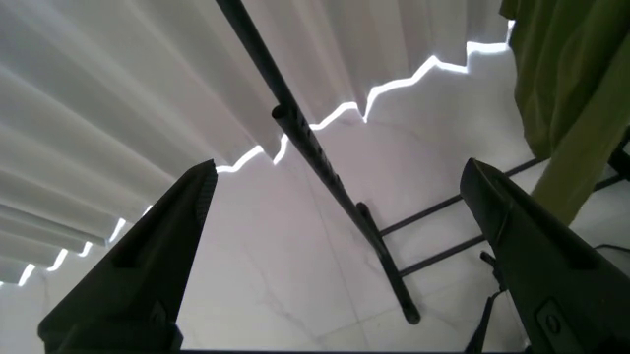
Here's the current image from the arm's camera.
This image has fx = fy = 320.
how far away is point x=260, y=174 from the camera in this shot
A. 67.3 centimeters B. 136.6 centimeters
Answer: B
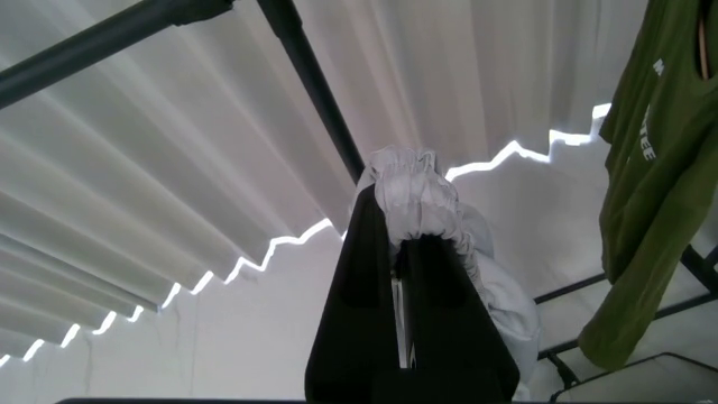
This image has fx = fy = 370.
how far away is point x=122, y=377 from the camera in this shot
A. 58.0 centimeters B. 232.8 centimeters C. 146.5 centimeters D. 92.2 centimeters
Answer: C
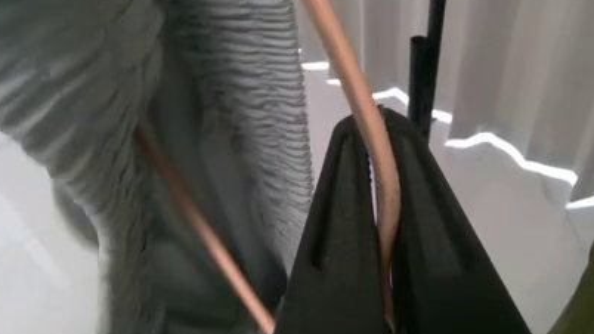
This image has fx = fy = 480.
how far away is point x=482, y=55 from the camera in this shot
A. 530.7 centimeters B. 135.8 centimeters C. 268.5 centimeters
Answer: B
